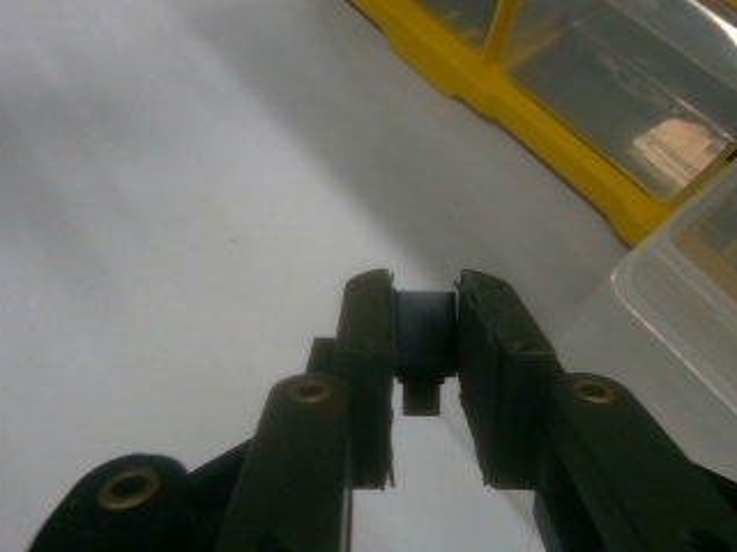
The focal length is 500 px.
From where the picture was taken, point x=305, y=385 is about 71 millimetres away.
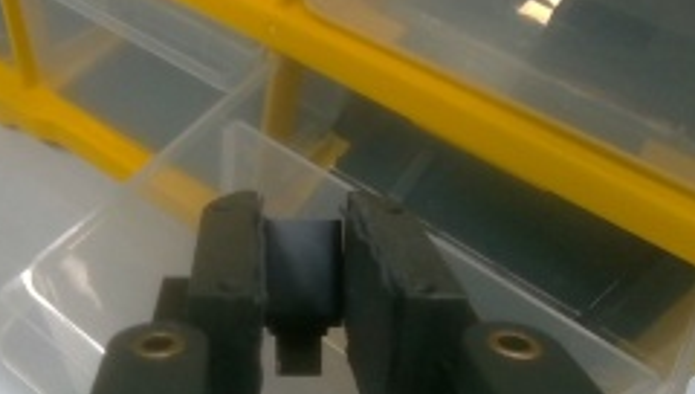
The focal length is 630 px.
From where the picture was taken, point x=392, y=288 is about 77 millimetres away.
